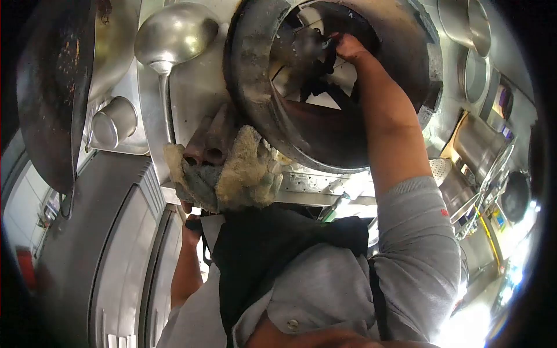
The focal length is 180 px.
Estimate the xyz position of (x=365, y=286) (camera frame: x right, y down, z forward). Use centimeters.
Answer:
(9.7, 12.3, 13.1)

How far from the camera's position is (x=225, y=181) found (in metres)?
0.26

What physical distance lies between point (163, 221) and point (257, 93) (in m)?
1.51

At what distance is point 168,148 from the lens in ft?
0.79

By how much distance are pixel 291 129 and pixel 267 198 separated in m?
0.13

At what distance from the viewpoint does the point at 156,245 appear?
1.12 m

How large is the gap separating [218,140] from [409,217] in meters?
0.27

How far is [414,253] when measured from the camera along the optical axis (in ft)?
0.39

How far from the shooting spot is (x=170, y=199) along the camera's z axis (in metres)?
0.46

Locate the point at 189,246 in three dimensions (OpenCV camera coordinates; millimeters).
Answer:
(-247, 247, 461)

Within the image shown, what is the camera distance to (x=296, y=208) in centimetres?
50.8

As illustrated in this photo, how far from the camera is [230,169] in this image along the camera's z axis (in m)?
0.25

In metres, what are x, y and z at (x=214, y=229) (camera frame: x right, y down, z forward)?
(-0.166, 0.188, 0.481)

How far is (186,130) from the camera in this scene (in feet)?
1.18

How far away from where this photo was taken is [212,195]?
0.26m
